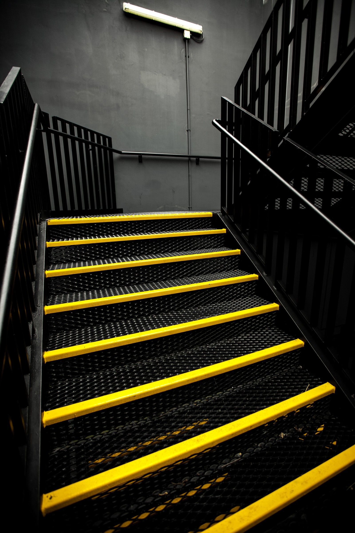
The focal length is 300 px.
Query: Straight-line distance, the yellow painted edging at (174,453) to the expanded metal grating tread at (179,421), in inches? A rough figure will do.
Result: Roughly 5 inches.
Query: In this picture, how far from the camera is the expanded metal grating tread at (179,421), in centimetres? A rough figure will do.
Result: About 115 centimetres from the camera.
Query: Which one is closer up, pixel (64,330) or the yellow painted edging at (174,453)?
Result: That's the yellow painted edging at (174,453).
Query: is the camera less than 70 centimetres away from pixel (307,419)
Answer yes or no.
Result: No.
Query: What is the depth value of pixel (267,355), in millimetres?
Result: I'd estimate 1357 millimetres.
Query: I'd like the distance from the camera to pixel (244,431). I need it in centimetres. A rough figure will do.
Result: It's about 114 centimetres away.
